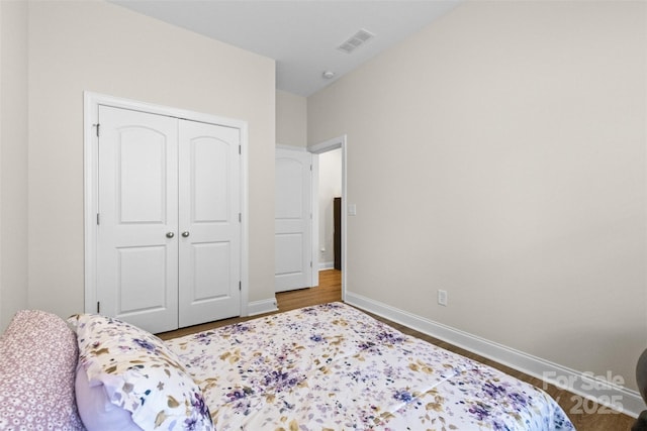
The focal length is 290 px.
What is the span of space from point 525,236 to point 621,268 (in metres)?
0.51

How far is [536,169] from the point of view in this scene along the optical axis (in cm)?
202

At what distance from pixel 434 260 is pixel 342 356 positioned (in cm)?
173

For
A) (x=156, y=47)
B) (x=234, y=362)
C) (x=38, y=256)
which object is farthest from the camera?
(x=156, y=47)

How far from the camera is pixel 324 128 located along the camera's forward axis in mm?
3996

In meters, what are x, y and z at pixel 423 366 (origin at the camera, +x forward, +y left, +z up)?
(1.15, -0.40, -0.60)

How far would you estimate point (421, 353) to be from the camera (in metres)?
1.26

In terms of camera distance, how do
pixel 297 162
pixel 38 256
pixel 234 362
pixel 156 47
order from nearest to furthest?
pixel 234 362
pixel 38 256
pixel 156 47
pixel 297 162

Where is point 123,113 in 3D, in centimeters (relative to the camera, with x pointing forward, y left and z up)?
(252, 173, 88)

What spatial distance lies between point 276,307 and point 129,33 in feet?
9.90

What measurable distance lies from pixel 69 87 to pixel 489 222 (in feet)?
11.4

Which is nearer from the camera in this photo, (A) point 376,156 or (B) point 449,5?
(B) point 449,5

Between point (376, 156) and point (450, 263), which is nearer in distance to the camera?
point (450, 263)

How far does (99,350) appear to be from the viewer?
0.80 metres

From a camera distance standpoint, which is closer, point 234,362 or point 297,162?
point 234,362

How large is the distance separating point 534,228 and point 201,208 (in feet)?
9.31

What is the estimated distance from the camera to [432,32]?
2682 millimetres

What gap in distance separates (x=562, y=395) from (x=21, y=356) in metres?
2.61

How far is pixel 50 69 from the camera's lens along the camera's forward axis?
87.8 inches

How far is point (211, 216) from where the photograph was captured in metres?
2.97

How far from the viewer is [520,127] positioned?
6.88 ft

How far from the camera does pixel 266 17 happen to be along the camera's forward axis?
2.60 meters

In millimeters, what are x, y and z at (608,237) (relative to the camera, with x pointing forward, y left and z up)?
(1729, -1693, -132)
